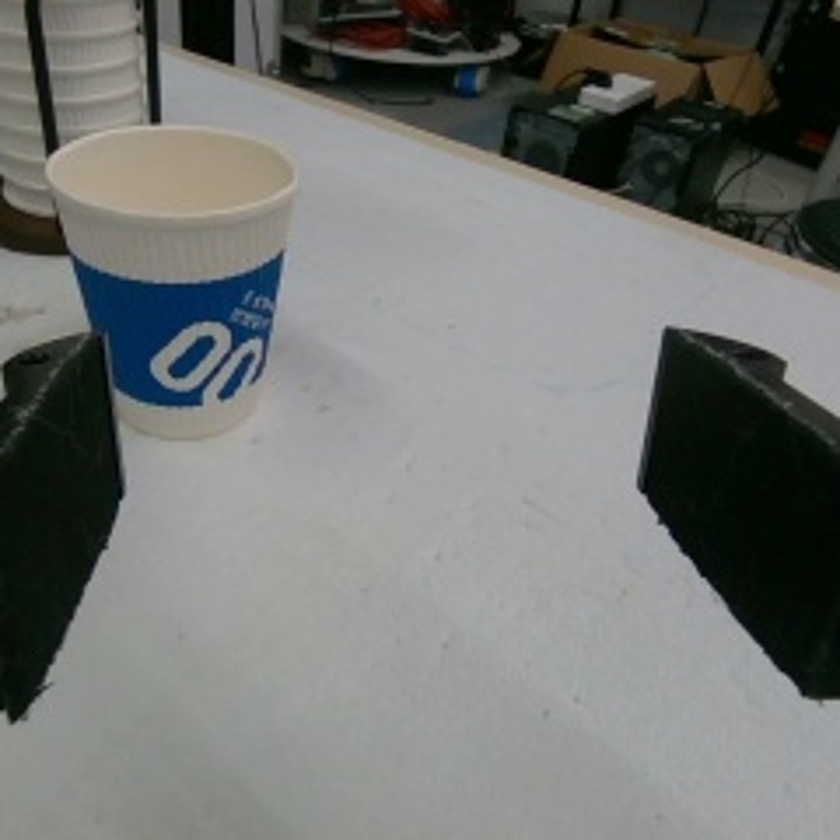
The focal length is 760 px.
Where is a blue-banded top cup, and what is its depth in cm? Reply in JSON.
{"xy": [176, 194], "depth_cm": 27.8}
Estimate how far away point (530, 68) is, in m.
3.304
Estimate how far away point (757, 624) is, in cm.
8.7
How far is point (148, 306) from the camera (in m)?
0.236
